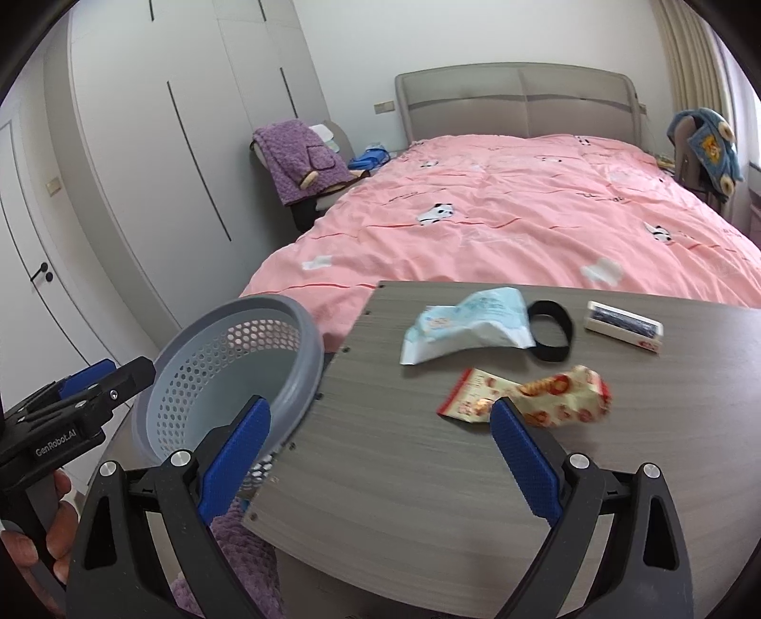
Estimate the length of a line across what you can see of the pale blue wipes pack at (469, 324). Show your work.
Physical size ~ 11.4 cm
Edges: (404, 334), (528, 315)
Apparent size = sqrt((528 - 404)**2 + (334 - 315)**2) = 125 px
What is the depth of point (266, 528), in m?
0.166
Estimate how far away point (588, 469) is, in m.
0.059
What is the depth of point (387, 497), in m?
0.173
